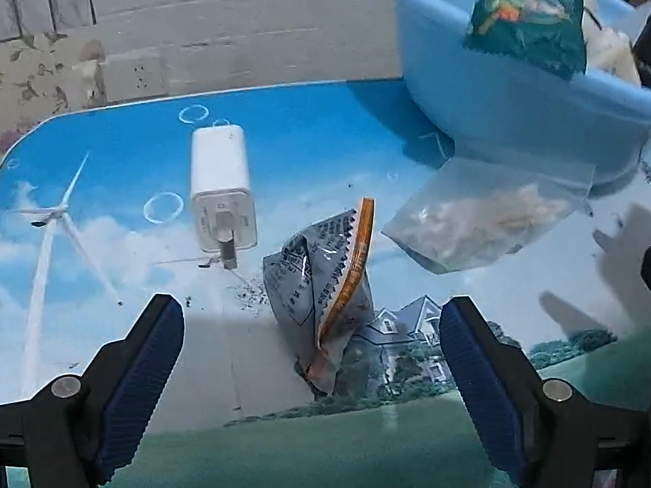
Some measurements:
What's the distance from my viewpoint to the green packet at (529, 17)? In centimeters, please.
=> I'd say 14.5 centimeters.
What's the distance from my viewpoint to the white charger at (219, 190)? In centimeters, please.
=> I'd say 16.4 centimeters.
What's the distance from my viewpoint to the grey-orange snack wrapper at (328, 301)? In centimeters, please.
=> I'd say 14.0 centimeters.
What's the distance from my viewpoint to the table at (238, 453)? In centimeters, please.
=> I'd say 12.7 centimeters.
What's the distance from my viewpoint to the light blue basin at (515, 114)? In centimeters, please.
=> I'd say 18.6 centimeters.
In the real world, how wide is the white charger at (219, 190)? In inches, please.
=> It measures about 1.0 inches.
